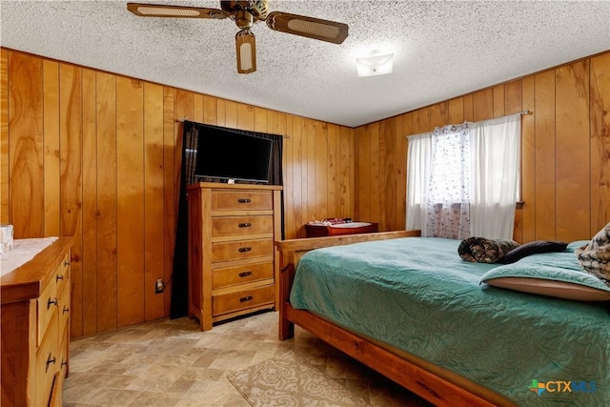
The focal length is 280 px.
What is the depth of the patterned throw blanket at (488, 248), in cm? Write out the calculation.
Edge pixels: (460, 241), (518, 246)
True span: about 35.8 cm
Span in pixels = sqrt((518 - 460)^2 + (246 - 241)^2) = 58 px
Depth = focal length * true span / span in pixels = 280 * 35.8 / 58 = 172.8 cm
